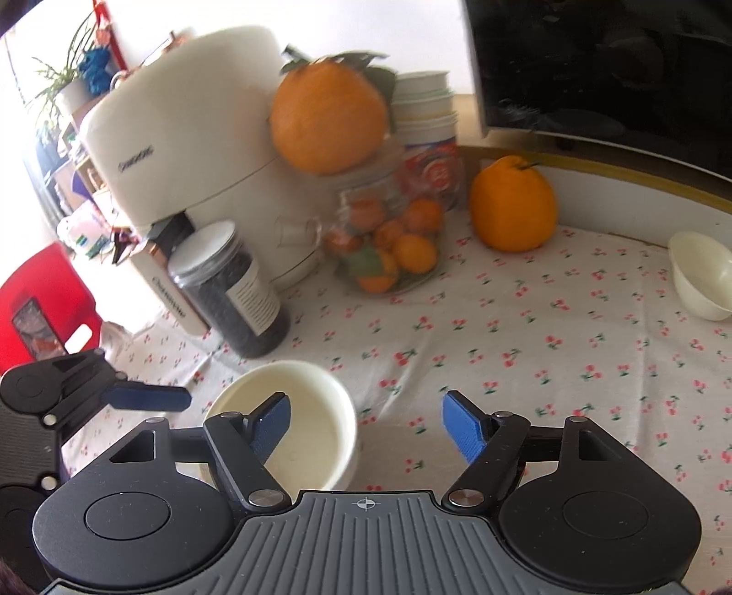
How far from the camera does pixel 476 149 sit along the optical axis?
1.182 ft

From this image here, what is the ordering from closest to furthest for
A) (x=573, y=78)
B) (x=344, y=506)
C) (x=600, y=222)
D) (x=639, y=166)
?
(x=344, y=506) → (x=573, y=78) → (x=639, y=166) → (x=600, y=222)

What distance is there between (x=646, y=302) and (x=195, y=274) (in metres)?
0.41

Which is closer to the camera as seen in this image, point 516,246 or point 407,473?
point 407,473

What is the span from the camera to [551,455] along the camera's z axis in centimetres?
7.7

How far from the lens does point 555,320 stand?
267 mm

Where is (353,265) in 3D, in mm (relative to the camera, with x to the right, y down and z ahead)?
(-13, -48, 323)

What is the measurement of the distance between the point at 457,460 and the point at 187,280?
25.0 cm

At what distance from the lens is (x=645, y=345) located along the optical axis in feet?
0.73

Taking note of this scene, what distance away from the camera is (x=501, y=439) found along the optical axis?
0.08 metres

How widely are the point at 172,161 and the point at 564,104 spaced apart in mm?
362

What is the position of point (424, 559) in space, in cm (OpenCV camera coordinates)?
(0.8, 3.6, 4.0)

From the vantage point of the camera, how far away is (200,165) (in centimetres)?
26.1

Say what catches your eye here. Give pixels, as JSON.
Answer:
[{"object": "bowl", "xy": [297, 414]}]

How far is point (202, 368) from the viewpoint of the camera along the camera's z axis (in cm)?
33.4

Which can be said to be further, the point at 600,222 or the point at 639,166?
the point at 600,222

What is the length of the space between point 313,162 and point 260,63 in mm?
144

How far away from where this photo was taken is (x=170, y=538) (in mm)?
39
